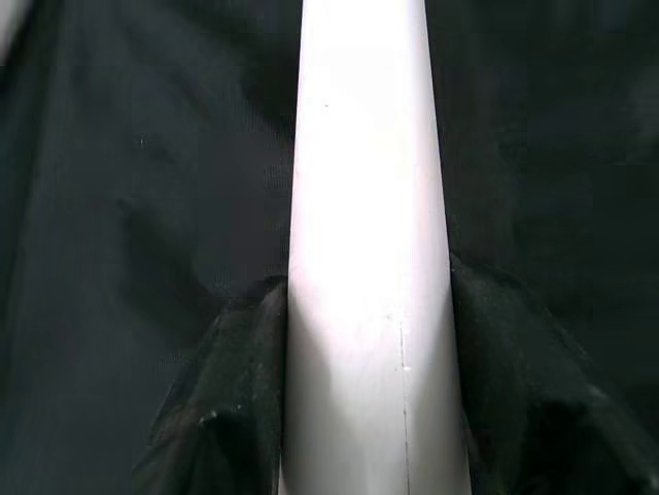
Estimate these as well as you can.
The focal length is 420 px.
From where the picture was taken, the point at (218, 287) is about 5.0 inches away.
The point at (421, 275) has a depth from the camera of 3.1 inches.
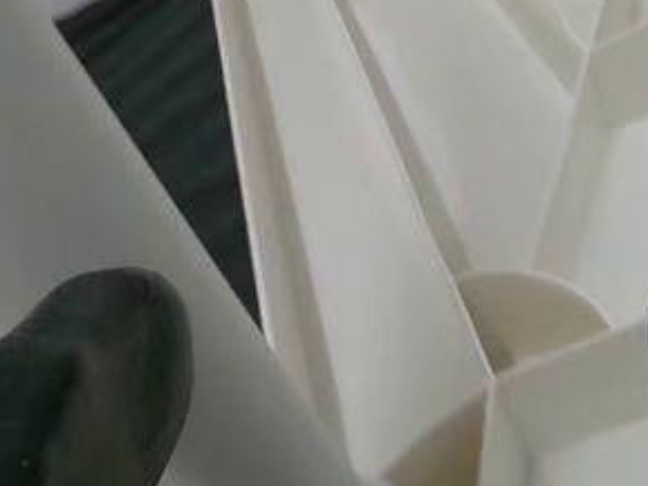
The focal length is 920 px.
From where the picture was taken, the point at (36, 381) is about 2.8 inches away.
The point at (21, 446) has a depth from the camera of 2.5 inches.
